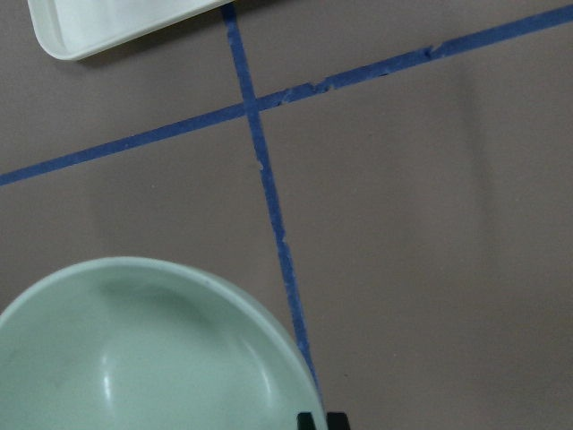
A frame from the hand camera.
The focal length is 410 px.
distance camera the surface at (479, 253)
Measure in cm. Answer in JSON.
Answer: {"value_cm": 28.3}
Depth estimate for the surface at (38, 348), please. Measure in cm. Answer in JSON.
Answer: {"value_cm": 18.0}
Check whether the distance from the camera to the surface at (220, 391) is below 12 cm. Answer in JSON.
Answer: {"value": false}
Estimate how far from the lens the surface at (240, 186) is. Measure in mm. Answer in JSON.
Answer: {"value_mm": 325}
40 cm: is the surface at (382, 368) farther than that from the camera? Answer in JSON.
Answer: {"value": false}
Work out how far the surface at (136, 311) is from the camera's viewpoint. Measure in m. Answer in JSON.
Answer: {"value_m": 0.185}
